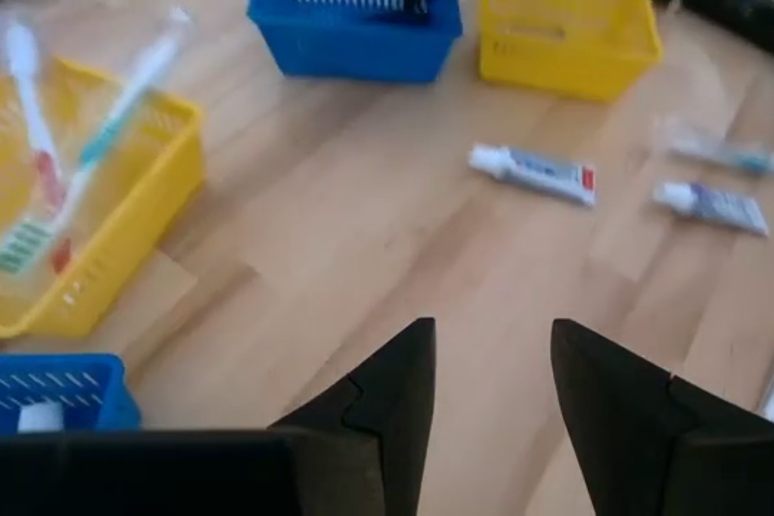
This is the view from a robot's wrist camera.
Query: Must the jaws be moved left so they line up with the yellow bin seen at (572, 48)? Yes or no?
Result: No
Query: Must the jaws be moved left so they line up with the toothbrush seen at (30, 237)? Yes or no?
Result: Yes
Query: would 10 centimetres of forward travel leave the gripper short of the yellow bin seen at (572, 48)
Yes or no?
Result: Yes
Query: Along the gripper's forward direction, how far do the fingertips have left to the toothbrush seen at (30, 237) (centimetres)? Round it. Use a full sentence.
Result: Measured along the approach axis, the fingertips are short of the toothbrush seen at (30, 237) by 13 centimetres.
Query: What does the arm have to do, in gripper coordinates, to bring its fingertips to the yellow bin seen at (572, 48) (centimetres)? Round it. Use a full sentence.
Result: The fingertips will meet the yellow bin seen at (572, 48) after a gripper-frame move of 8 centimetres to the right, 9 centimetres up and 30 centimetres forward.
